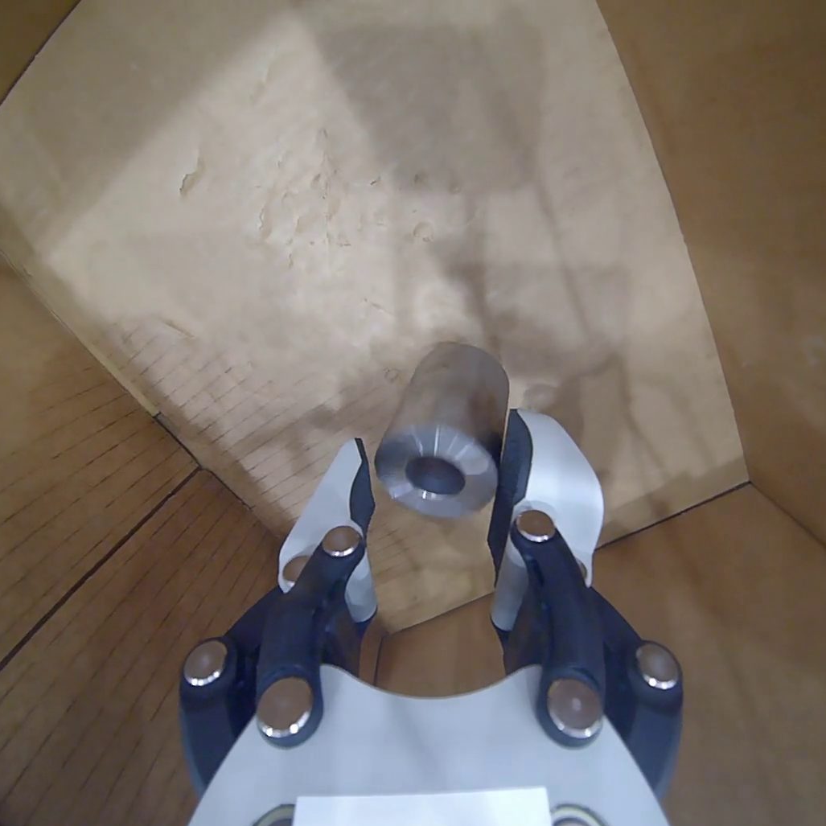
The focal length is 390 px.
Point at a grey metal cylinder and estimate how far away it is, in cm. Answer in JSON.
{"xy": [437, 458], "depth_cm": 11.1}
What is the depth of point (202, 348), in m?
0.153
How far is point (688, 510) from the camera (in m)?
0.187
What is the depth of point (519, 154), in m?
0.119
